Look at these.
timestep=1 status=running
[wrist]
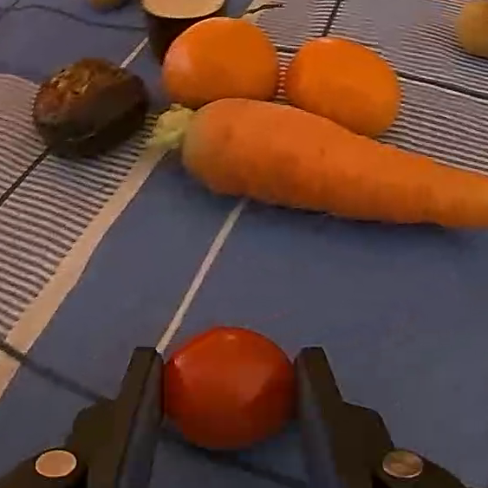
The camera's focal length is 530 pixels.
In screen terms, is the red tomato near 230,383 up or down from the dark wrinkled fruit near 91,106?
Down
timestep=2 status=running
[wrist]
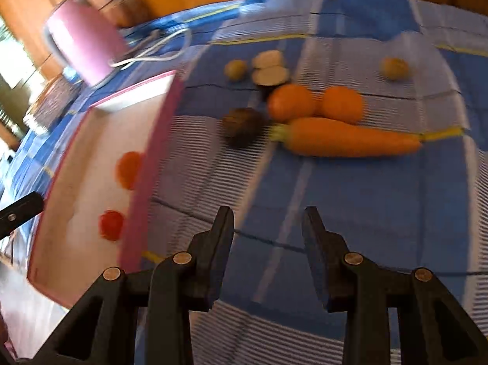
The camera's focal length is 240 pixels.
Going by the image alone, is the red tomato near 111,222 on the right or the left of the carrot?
Left
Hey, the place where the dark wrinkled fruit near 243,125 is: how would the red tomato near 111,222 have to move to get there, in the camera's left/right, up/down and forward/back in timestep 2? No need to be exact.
116 millimetres right, then 85 millimetres up, then 36 millimetres forward
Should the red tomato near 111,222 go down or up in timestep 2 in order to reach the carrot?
Up
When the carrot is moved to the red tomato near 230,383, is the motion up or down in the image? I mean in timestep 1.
Down
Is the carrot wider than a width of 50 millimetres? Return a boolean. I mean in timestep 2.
False
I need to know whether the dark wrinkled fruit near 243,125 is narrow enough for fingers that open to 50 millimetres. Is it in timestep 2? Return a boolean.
True
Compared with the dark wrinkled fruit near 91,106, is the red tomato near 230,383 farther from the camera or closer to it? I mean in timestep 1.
Closer
